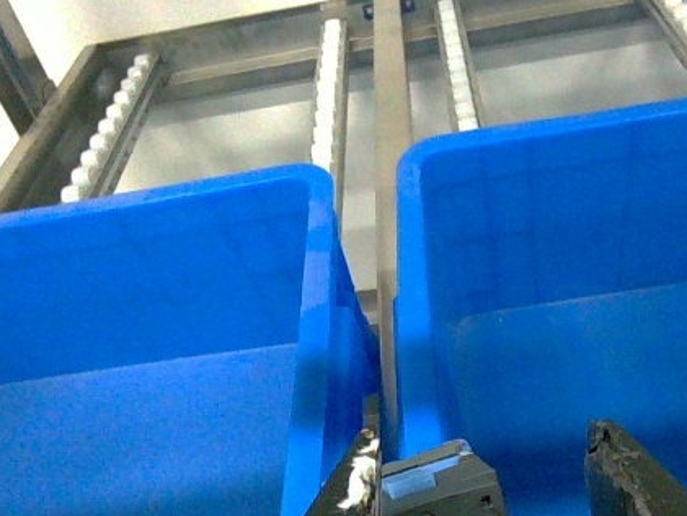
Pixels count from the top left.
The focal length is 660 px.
What's the depth of the roller rack at column 325, row 74 in this frame? Roughly is fine.

879 millimetres

What's the depth of point column 446, row 451 in this frame? Roughly is fine.

107 millimetres

What's the depth of point column 250, row 289 in this frame? Roughly is fine.

471 millimetres

What's the depth of point column 647, row 280 in this frame? Roughly is fine.

459 millimetres

What's the depth of point column 87, row 240 in this frame? Roughly is fine.

449 millimetres

What's the depth of point column 616, row 482 in this frame? Roughly is fine.

80 millimetres

What's the camera depth reading for point column 581, row 152? Roughly is fine.

388 millimetres

